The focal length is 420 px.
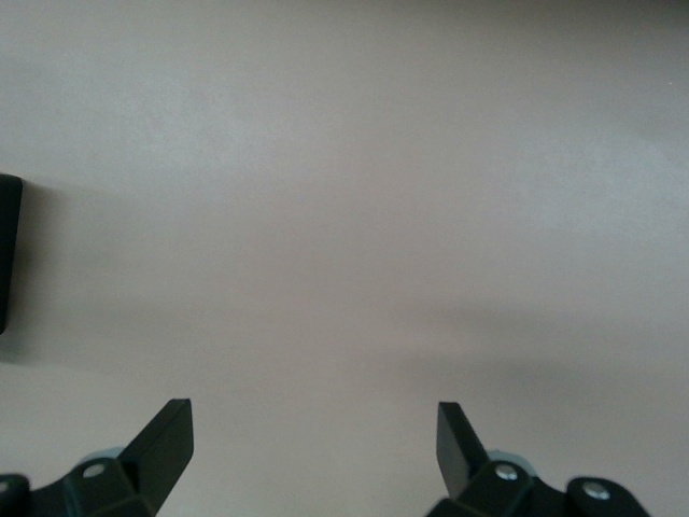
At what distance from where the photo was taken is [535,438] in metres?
0.584

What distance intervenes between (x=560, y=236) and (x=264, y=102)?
42.6 cm

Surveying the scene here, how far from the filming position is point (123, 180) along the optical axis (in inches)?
21.73

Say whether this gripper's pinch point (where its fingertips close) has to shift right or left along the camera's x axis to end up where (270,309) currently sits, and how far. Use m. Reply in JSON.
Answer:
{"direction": "left", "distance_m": 0.094}

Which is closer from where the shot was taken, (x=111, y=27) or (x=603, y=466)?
(x=111, y=27)

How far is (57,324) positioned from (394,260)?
1.569 feet

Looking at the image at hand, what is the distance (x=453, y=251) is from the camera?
555 millimetres

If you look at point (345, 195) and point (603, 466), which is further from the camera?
point (603, 466)

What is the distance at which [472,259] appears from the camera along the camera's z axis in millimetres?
555

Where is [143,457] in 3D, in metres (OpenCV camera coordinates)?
(-0.056, 0.054, 0.114)

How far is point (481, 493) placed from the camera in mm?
98

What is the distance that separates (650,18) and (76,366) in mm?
887

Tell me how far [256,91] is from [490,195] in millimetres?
332

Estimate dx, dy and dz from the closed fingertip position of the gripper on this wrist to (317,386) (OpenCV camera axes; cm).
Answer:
(-3.1, 11.6, 41.8)

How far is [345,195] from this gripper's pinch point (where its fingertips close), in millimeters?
411

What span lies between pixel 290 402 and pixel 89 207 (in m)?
0.381

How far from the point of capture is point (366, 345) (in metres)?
0.573

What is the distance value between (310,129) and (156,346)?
0.365 m

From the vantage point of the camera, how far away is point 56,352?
58.3cm

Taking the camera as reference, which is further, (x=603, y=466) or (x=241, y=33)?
(x=603, y=466)

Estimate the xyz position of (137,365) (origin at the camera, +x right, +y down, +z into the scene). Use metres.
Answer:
(-0.296, 0.149, 0.583)

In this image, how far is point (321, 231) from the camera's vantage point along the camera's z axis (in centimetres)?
55.5

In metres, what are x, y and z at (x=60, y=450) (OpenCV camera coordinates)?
(-0.418, 0.278, 0.602)

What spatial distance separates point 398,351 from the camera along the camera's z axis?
57.3cm

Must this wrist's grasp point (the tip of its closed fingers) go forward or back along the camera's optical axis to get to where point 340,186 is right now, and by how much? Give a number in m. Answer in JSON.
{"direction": "forward", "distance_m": 0.383}
